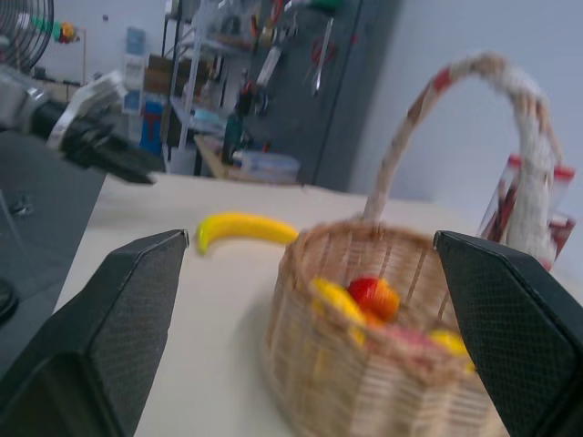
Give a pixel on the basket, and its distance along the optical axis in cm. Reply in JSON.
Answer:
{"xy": [365, 365], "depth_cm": 17.8}

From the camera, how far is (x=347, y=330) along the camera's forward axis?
18.1cm

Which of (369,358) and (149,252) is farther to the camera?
(369,358)

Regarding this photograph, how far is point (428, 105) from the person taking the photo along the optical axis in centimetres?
26.4

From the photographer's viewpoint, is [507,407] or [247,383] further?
[247,383]

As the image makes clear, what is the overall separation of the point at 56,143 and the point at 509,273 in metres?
0.446

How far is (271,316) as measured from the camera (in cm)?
25.5

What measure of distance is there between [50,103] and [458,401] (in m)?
0.463

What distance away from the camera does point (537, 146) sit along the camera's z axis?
0.552ft

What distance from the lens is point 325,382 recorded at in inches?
7.72

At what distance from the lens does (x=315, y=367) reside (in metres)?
0.200

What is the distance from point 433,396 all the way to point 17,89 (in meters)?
0.470

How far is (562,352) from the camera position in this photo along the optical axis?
5.7cm

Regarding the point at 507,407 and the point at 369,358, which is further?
the point at 369,358

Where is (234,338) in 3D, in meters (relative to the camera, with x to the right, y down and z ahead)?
(-0.044, 0.102, 0.303)

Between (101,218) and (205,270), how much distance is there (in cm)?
16.8

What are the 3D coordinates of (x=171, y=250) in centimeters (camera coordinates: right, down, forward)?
(-2.9, 0.8, 9.0)

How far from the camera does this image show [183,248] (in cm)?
10.1
